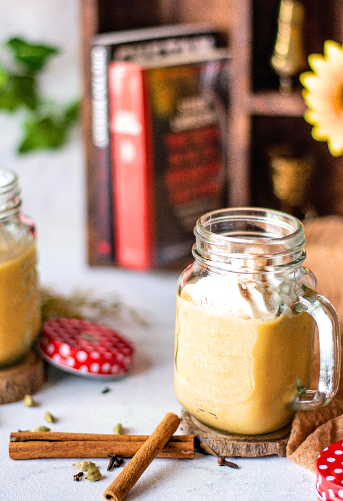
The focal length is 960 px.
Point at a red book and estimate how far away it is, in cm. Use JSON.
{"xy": [165, 153], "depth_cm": 81.1}
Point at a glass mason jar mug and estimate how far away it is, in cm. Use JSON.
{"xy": [252, 323], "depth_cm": 54.3}
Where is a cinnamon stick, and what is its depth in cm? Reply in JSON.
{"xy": [91, 445], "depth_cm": 57.2}
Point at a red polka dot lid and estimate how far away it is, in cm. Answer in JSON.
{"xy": [85, 348], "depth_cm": 64.7}
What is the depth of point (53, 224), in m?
0.959
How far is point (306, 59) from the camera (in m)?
0.815
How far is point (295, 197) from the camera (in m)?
0.836
